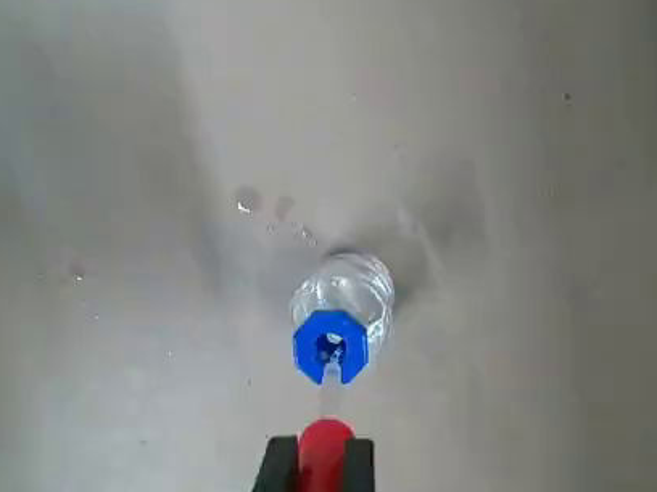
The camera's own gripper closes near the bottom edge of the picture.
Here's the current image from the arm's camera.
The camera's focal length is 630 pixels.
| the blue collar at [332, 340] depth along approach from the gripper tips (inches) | 5.6 |
